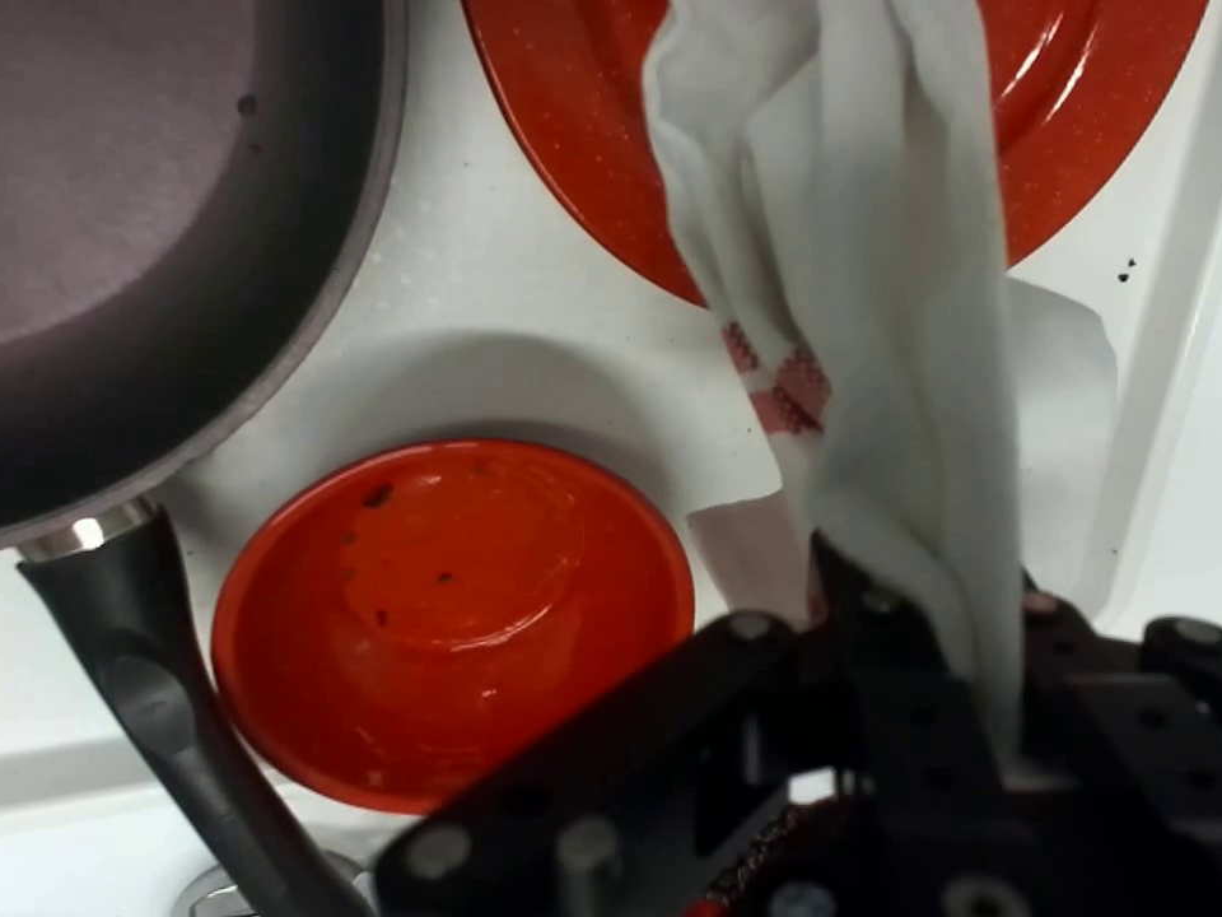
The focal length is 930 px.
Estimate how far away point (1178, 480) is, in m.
0.482
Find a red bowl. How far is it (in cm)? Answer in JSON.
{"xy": [457, 590], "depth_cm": 38.2}
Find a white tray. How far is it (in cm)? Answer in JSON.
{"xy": [491, 297], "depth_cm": 33.3}
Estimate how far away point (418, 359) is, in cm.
33.7
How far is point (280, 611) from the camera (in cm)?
33.5
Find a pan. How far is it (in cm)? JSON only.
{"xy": [158, 135], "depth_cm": 27.1}
